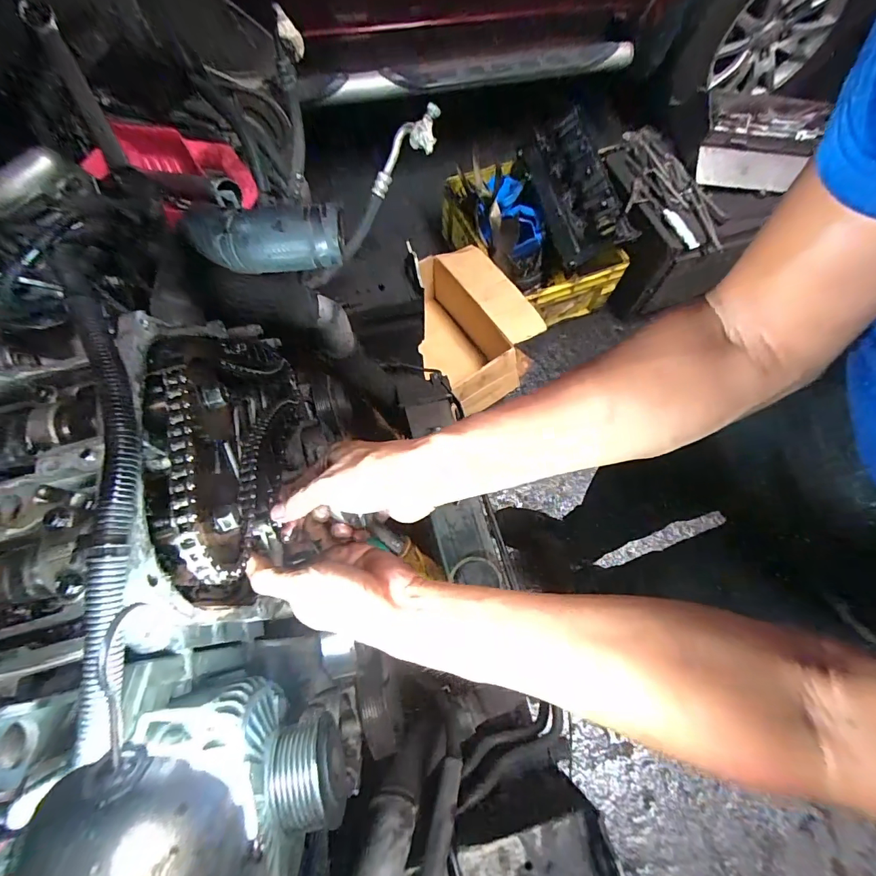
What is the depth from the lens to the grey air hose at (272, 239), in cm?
32.4
